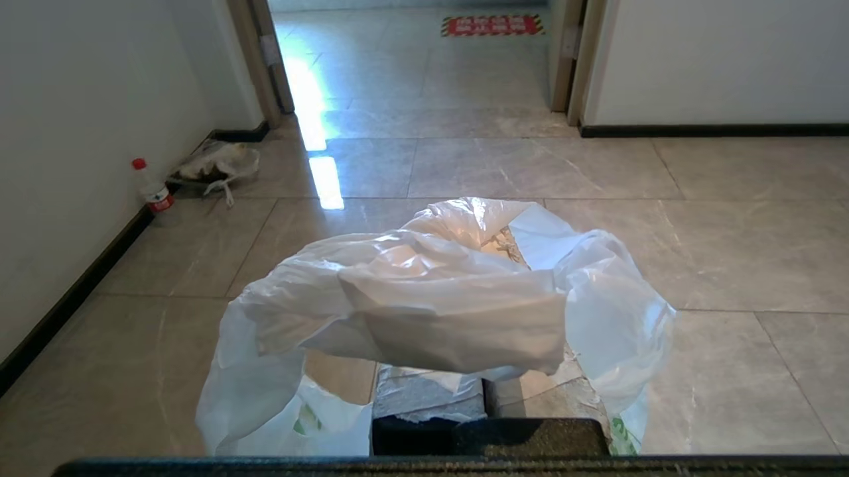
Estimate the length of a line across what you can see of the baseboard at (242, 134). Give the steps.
True span ≈ 20.4 cm
Edge pixels: (217, 139), (269, 129)
Span in pixels = sqrt((269 - 217)^2 + (139 - 129)^2) = 53 px
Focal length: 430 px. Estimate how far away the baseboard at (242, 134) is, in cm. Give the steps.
Depth = focal length * true span / span in pixels = 430 * 20.4 / 53 = 165.5 cm
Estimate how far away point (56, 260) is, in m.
1.02
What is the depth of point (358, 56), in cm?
231.6
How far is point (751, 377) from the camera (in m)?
0.83
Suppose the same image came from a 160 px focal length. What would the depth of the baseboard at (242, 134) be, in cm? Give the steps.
Depth = focal length * true span / span in pixels = 160 * 20.4 / 53 = 61.6 cm
